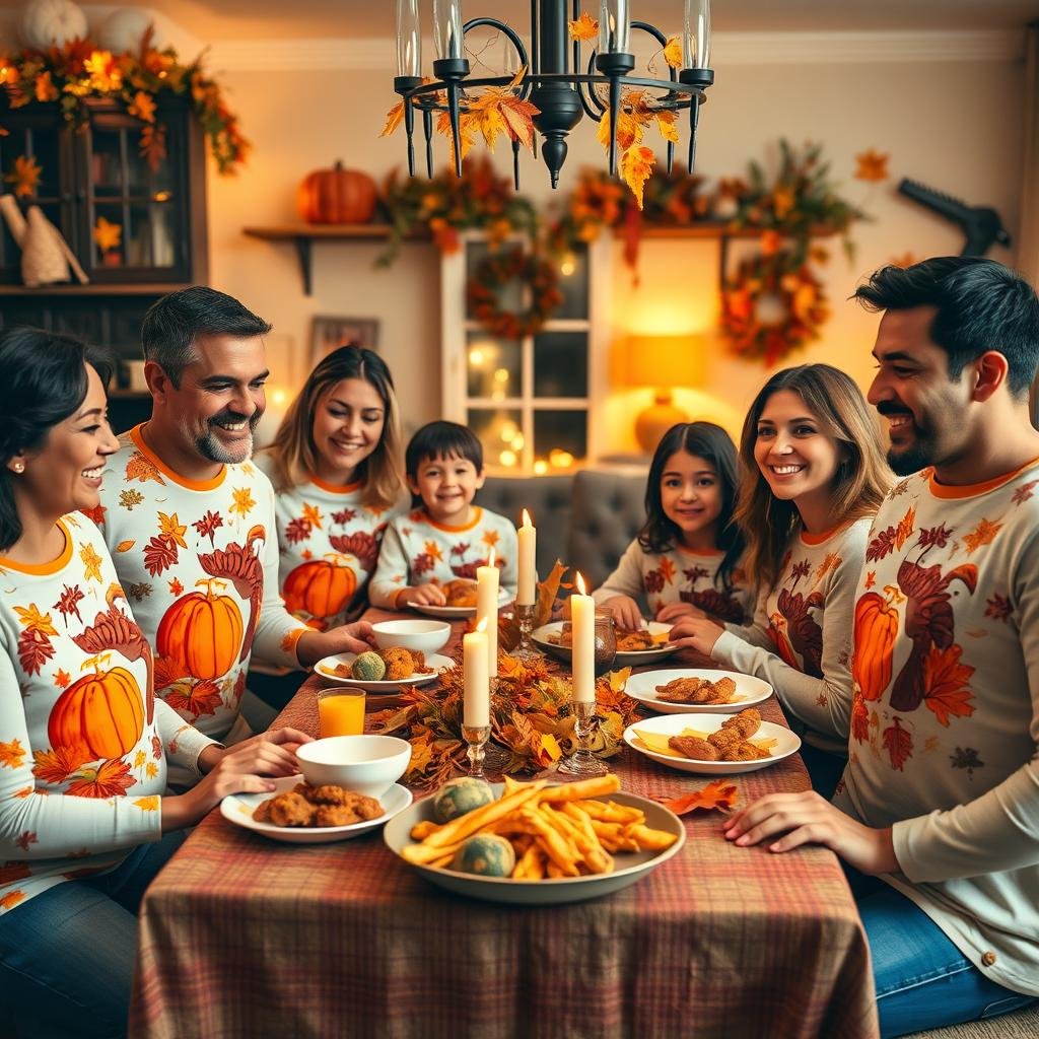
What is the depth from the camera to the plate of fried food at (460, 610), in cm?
254.1
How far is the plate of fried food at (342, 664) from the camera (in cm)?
191.6
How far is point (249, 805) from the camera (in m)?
1.294
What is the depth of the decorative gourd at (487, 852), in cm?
113.7
